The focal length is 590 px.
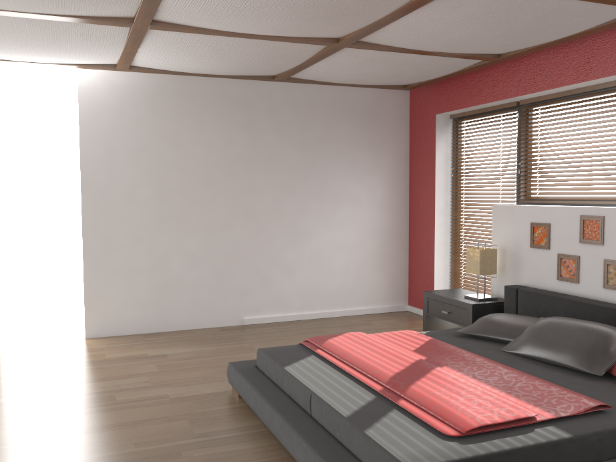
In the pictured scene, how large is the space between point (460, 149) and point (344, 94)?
1319mm

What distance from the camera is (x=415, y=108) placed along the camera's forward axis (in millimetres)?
6386

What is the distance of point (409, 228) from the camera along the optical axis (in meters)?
6.56

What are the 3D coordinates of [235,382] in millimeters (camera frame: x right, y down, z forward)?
(-459, 959, 3735)

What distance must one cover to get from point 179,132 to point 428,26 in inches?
107

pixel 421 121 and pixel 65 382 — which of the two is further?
pixel 421 121

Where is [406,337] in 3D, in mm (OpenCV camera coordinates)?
(662, 714, 3988)

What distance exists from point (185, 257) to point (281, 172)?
1280 millimetres

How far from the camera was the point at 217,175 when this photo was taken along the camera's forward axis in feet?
18.8

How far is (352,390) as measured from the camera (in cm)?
300

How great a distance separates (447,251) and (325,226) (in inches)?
51.0

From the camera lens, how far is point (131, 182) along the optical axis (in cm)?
543

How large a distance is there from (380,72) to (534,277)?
2094 millimetres

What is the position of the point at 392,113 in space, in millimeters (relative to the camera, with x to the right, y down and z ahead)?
(912, -1263, 6423)

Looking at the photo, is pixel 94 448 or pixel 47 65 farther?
pixel 47 65

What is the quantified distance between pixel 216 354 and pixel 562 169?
3.19 metres

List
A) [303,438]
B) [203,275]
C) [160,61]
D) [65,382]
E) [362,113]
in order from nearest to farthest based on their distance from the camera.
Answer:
1. [303,438]
2. [65,382]
3. [160,61]
4. [203,275]
5. [362,113]

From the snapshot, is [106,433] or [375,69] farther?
[375,69]

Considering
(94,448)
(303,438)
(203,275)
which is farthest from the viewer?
(203,275)

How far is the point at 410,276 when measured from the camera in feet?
21.6

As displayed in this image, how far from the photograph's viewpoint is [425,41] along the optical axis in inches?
160

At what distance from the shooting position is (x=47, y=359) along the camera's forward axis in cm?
468

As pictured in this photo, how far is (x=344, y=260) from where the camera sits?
630 centimetres
